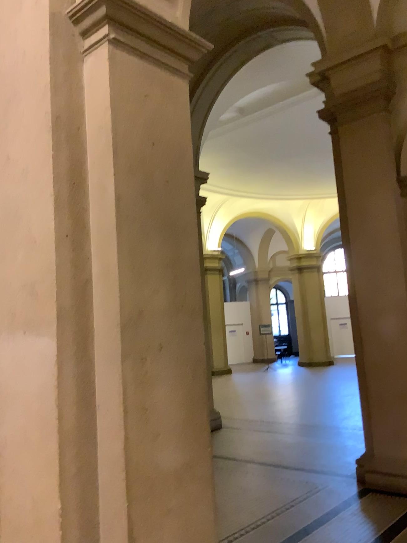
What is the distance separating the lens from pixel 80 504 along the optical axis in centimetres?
206

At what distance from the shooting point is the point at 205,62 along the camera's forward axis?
8.77 feet

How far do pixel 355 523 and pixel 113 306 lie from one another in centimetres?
322

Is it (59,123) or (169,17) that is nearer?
(59,123)

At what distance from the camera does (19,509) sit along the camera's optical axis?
7.27ft

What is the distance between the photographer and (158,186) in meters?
2.36

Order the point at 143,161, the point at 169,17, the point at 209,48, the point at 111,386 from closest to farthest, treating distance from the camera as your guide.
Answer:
the point at 111,386
the point at 143,161
the point at 169,17
the point at 209,48

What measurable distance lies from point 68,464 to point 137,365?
47 centimetres

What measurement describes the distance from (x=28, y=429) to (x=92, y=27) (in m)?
1.83

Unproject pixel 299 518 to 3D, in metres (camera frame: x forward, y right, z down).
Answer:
(4.30, 0.81, 2.09)

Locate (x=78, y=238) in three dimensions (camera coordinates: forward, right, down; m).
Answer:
(2.16, -0.55, -0.14)

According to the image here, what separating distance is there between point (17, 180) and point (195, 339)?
1.13 metres

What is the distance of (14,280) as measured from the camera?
2.30 metres

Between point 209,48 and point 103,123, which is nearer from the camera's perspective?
point 103,123

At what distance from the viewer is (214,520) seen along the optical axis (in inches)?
93.1

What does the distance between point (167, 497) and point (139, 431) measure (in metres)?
0.33

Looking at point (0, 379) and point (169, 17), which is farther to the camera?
point (169, 17)

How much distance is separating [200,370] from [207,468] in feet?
1.50

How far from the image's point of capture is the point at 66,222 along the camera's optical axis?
7.10 ft

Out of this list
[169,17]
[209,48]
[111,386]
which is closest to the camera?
[111,386]

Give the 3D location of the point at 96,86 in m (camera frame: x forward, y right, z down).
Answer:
(2.25, -0.49, -0.85)

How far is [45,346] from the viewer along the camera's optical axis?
216cm

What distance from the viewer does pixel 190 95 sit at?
2.65 meters
